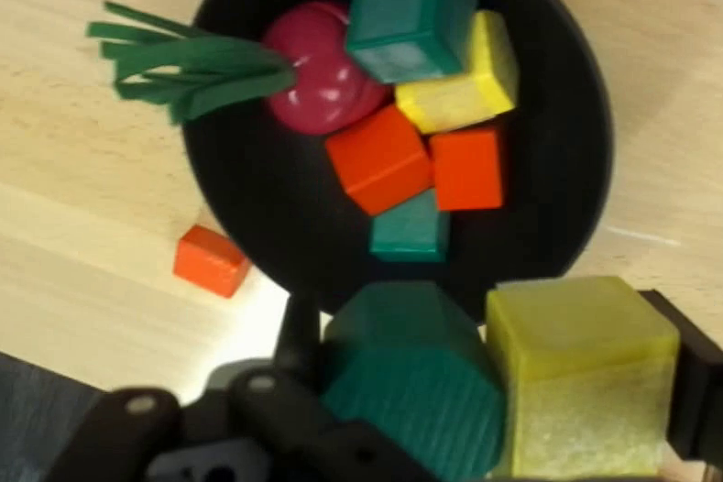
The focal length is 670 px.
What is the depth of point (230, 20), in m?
0.258
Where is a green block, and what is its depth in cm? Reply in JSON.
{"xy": [413, 382], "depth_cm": 13.0}
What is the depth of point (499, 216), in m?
0.314
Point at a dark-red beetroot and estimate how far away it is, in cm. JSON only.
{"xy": [315, 71], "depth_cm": 25.8}
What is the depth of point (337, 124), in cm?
27.4
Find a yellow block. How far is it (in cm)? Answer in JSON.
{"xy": [587, 376], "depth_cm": 12.9}
